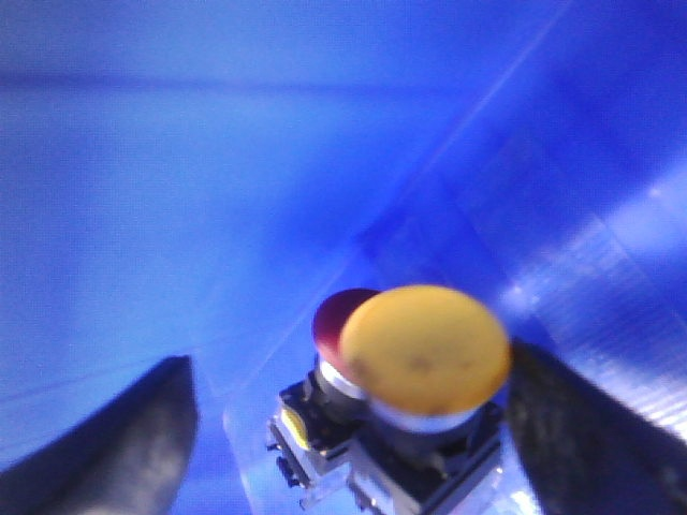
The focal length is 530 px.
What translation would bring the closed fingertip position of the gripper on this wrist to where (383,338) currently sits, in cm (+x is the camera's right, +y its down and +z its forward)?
(0.7, -1.1, 0.3)

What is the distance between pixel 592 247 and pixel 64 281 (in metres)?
0.140

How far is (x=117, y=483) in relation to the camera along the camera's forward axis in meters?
0.082

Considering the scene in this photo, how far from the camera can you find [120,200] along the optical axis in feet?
0.404

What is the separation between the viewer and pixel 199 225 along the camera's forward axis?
146 millimetres

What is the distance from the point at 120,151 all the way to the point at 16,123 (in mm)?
20

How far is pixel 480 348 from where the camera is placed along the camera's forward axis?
0.386 feet

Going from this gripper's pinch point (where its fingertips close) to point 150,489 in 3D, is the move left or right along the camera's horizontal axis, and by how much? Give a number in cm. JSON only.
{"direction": "left", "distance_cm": 3.6}

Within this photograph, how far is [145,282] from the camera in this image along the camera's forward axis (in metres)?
0.160

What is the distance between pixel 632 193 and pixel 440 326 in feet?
0.192

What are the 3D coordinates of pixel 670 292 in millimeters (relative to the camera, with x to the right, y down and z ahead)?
(79, 11, 127)

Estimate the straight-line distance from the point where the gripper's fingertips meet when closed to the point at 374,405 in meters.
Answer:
0.009

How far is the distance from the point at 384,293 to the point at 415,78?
2.09 inches

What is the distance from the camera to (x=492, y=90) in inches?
5.80

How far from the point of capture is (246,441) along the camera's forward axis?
316 millimetres

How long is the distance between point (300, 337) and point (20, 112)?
0.171 m

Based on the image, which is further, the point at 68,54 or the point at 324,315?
the point at 324,315

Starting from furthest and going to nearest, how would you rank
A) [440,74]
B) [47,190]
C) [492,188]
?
[492,188], [440,74], [47,190]

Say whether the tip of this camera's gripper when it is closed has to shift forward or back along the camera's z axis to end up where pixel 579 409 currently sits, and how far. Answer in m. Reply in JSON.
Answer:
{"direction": "back", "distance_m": 0.031}

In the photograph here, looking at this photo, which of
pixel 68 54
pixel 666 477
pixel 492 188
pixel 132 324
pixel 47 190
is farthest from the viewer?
pixel 132 324

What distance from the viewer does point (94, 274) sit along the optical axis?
0.145 metres

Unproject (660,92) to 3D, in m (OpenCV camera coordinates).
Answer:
(0.073, -0.035, 0.122)

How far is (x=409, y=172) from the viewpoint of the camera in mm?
169

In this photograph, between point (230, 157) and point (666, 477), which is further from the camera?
point (230, 157)

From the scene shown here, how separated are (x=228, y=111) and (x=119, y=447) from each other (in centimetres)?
6.8

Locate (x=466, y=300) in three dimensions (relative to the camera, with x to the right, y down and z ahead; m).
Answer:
(0.030, 0.013, 0.125)
